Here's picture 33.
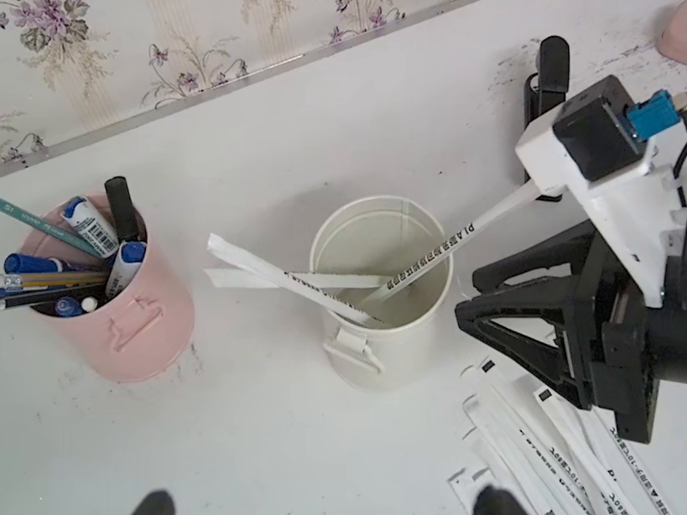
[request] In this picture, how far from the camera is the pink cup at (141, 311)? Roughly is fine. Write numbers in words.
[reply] Thirty-nine centimetres
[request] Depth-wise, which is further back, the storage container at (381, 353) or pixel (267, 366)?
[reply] Pixel (267, 366)
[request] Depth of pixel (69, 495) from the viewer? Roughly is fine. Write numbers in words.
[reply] Forty-two centimetres
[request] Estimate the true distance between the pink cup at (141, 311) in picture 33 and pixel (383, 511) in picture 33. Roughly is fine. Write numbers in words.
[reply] Twenty-one centimetres
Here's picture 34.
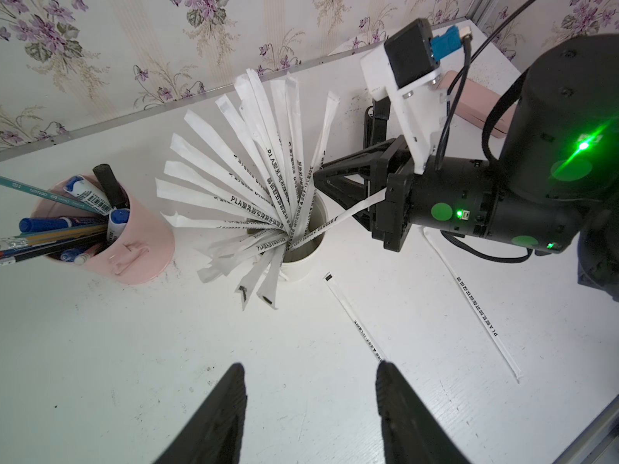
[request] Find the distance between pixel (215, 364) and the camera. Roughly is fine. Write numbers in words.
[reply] Thirty-four centimetres
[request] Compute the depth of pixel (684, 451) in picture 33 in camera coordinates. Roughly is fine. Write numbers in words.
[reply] Forty-one centimetres
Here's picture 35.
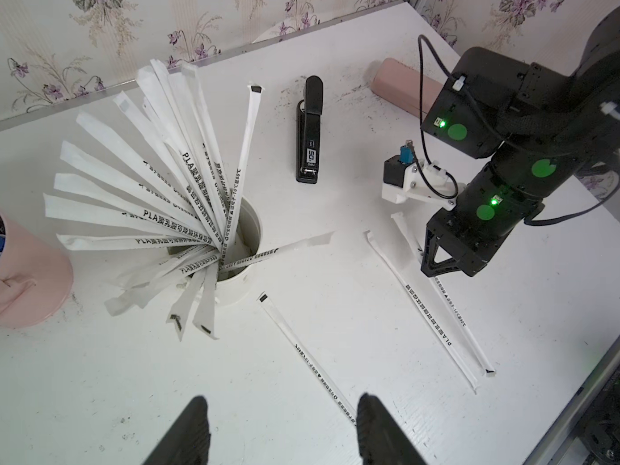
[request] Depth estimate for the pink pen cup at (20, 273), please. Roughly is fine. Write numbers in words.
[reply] Twenty-five centimetres
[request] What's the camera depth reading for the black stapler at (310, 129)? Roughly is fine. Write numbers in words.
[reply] Forty-five centimetres
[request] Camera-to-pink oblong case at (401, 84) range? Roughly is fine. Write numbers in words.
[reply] Fifty-six centimetres
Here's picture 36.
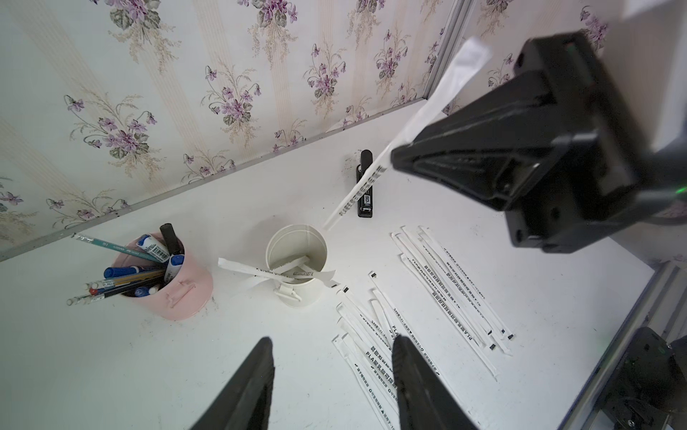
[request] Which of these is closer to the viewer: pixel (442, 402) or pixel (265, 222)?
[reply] Pixel (442, 402)
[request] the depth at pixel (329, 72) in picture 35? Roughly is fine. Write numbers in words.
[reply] Fifty-seven centimetres
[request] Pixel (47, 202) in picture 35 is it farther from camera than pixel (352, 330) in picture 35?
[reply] No
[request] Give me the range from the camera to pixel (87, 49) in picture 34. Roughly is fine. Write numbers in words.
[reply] Thirty-eight centimetres
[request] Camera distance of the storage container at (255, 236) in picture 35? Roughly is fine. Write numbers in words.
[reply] Thirty-one centimetres
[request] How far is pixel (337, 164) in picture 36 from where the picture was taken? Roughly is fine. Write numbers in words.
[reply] Sixty-three centimetres
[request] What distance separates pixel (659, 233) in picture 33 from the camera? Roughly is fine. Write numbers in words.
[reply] Twenty-five centimetres
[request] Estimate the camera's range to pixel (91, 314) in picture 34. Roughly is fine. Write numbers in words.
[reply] Thirty-five centimetres
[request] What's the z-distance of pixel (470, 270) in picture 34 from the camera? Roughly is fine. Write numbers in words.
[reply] Forty-one centimetres
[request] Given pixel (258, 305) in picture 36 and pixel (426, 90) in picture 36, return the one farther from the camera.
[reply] Pixel (426, 90) in picture 36
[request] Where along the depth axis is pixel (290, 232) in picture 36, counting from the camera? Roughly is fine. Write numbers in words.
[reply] Thirty-nine centimetres
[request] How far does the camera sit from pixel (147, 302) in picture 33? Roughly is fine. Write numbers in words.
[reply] Thirty-nine centimetres
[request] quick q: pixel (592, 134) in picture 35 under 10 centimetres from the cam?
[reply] No
